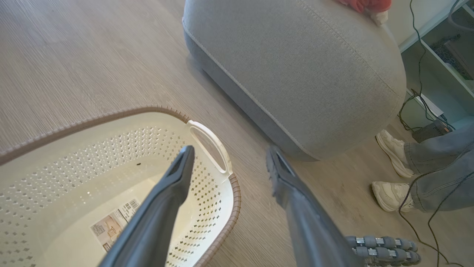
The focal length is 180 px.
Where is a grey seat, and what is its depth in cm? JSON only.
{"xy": [303, 74], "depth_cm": 38.0}
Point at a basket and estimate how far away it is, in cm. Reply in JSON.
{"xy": [111, 156], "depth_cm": 30.8}
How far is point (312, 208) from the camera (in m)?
0.066
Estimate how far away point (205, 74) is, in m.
0.613
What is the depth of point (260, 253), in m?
0.396
